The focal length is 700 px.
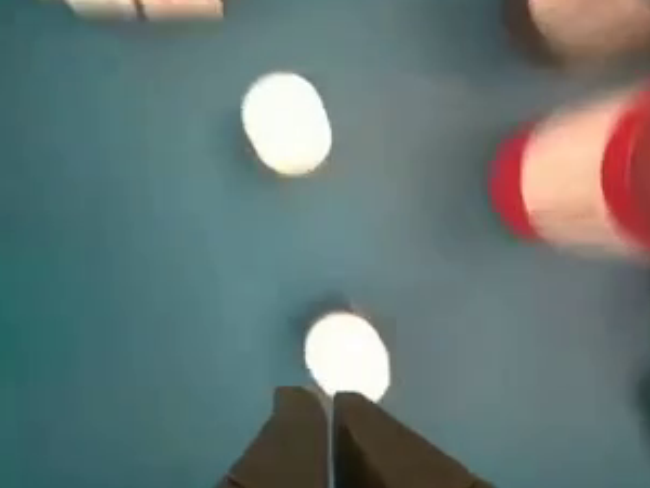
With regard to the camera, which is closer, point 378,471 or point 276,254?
point 378,471

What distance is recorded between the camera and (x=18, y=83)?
18.0 cm

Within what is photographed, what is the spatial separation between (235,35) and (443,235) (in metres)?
0.078

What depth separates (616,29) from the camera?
0.162 meters

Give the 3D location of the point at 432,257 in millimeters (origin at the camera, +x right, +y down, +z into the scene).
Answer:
(29, 4, 199)

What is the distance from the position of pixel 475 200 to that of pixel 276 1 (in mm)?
76

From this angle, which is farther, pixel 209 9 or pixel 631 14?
pixel 209 9

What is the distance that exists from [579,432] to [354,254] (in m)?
0.085

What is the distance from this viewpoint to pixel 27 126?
0.593 ft

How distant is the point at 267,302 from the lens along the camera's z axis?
0.194 meters

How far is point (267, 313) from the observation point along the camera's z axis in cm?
19.4

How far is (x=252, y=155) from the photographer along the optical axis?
0.190 m

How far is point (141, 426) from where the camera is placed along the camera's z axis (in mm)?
191

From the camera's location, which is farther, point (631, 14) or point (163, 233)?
point (163, 233)

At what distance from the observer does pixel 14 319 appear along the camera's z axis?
0.184 metres

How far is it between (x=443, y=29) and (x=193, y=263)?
91 mm

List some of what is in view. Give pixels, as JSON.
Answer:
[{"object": "little white caps", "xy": [349, 354]}]

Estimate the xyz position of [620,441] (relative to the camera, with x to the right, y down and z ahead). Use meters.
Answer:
(0.086, 0.058, 0.211)
